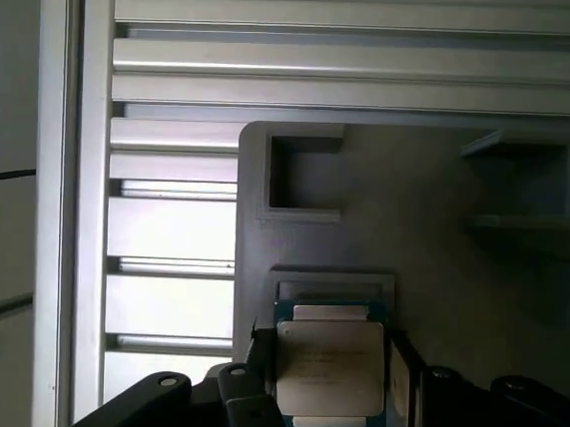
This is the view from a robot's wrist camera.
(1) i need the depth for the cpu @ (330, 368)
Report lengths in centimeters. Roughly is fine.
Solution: around 15 cm
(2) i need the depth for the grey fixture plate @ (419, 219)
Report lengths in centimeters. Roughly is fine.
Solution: around 19 cm
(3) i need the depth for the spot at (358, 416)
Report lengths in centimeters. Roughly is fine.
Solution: around 15 cm
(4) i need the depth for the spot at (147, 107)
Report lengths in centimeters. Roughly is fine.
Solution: around 20 cm
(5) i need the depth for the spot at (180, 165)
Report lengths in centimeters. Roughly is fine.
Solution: around 20 cm
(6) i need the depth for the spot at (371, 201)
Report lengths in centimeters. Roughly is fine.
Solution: around 19 cm
